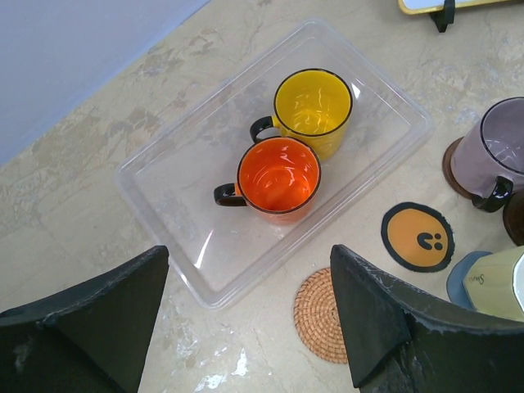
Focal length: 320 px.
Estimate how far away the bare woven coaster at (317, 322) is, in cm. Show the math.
Physical size ≈ 9.4 cm
Edges: (308, 277), (324, 359)
Apparent size = sqrt((324 - 308)^2 + (359 - 277)^2) = 84 px
Distance = focal length * physical size / apparent size = 320 * 9.4 / 84 = 35.8 cm
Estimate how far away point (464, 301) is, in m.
0.364
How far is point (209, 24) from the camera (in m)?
0.513
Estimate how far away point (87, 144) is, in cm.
47.7
